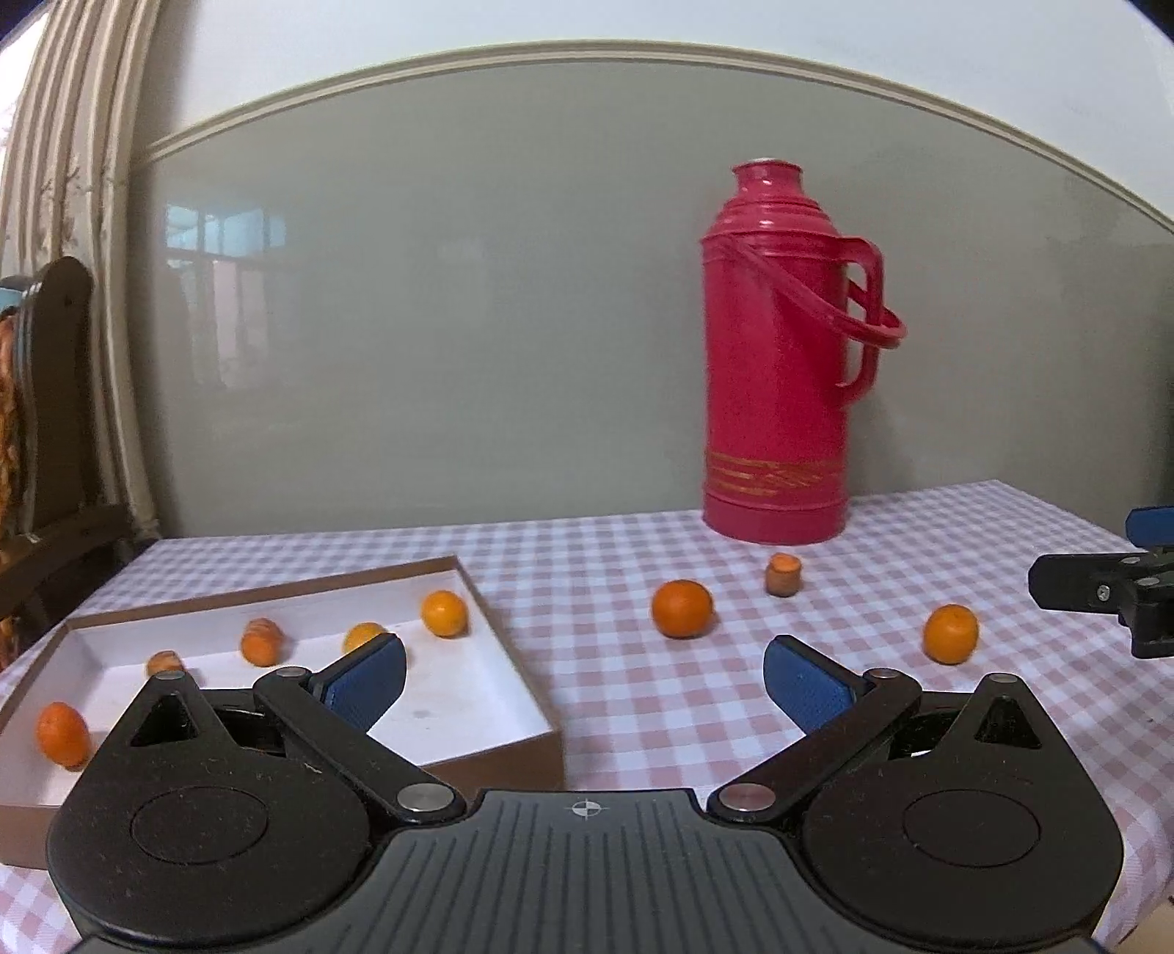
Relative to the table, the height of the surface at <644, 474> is 0.031 m.
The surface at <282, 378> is 0.179 m above the table.
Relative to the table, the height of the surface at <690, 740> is 0.000 m.
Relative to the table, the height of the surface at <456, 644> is 0.000 m.
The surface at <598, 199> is 0.345 m above the table.
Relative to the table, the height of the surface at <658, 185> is 0.361 m.
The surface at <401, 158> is 0.420 m above the table.
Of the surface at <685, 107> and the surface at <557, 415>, the surface at <685, 107> is higher.
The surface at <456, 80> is 0.517 m above the table.
